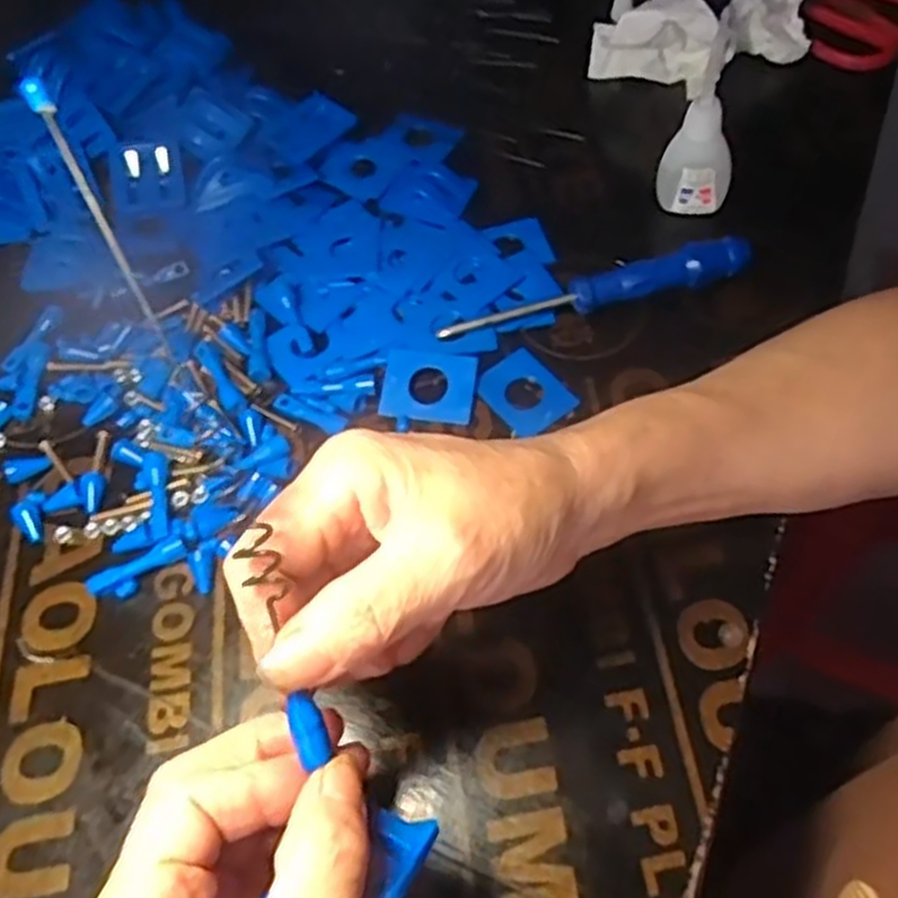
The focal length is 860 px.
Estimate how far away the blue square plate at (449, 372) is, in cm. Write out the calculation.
Opposite edges: (381, 389), (475, 389)
True span parallel to the image plane ≈ 4.2 cm
Apparent span = 475 - 381 = 94 px
Distance = focal length × true span / apparent span = 860 × 4.2 / 94 = 38.4 cm
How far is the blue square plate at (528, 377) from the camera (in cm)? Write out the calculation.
Opposite edges: (495, 363), (552, 427)
True span parallel to the image plane ≈ 3.8 cm
Apparent span = √((552 - 495)² + (427 - 363)²) = 86 px
Distance = focal length × true span / apparent span = 860 × 3.8 / 86 = 38.0 cm
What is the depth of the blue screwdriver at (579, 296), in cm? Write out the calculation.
Opposite edges: (441, 340), (749, 244)
True span parallel to the image plane ≈ 15.2 cm
Apparent span = √((749 - 441)² + (340 - 244)²) = 323 px
Distance = focal length × true span / apparent span = 860 × 15.2 / 323 = 40.5 cm
